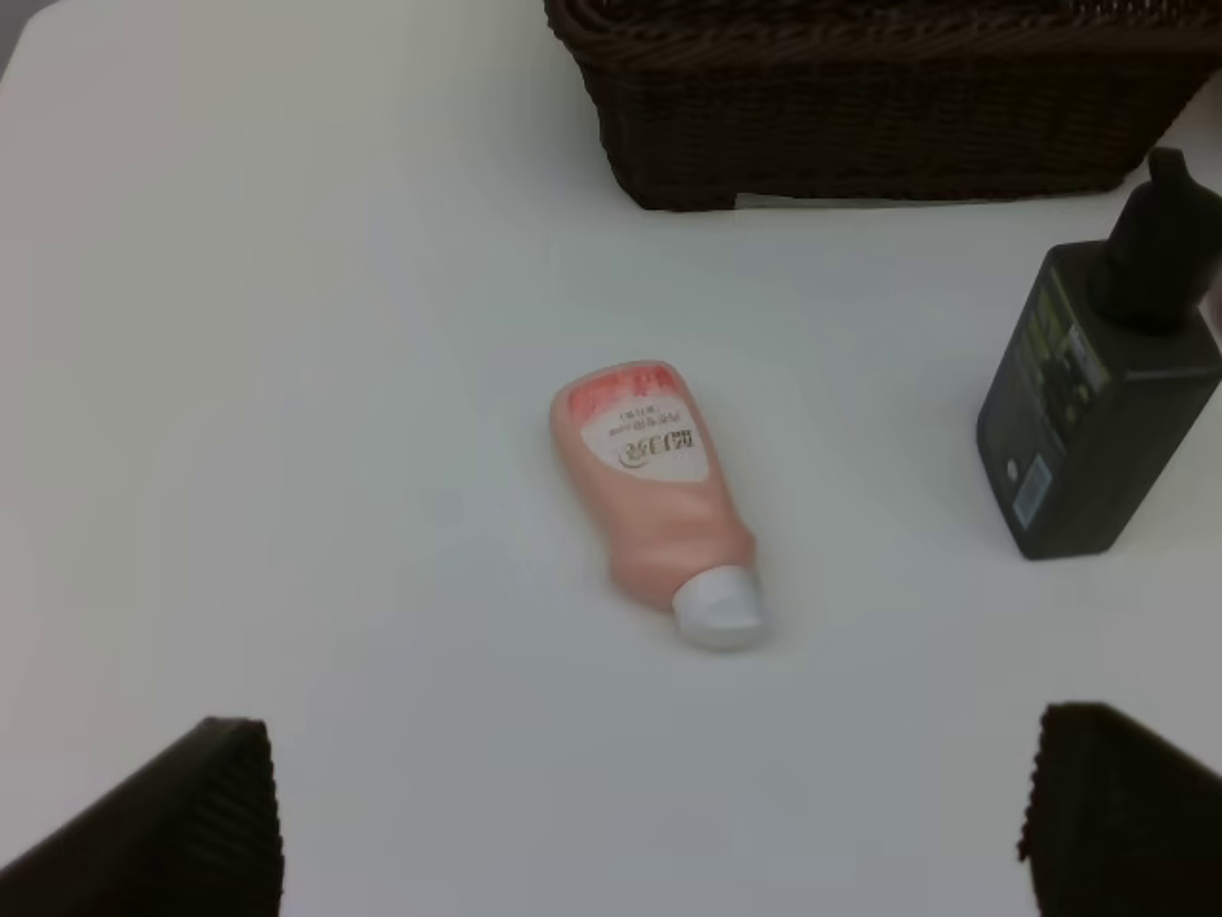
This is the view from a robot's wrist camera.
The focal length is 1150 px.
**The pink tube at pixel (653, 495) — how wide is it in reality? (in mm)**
About 48 mm

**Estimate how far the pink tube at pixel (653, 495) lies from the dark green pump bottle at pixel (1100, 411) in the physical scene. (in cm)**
About 14.4 cm

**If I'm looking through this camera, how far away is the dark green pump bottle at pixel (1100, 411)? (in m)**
About 0.353 m

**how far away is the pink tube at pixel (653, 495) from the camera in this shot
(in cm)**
About 40.0 cm

